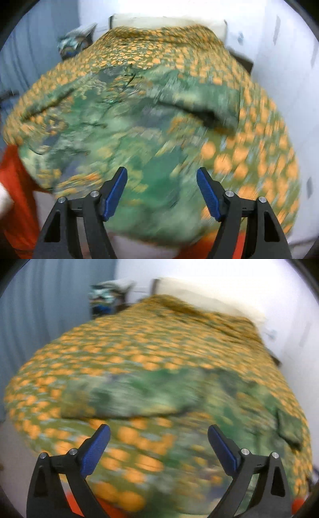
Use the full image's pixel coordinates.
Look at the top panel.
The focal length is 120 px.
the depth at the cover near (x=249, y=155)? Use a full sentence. Seen from the camera, the cover near (x=249, y=155) lies at a depth of 11.0 inches.
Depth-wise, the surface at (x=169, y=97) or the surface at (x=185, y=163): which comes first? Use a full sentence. Between the surface at (x=169, y=97) and the surface at (x=185, y=163), the one closer to the camera is the surface at (x=185, y=163).
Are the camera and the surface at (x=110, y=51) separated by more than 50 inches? no
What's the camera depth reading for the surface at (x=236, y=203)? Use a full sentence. The surface at (x=236, y=203) sits 2.4 inches from the camera.
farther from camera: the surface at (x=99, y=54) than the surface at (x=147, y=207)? yes
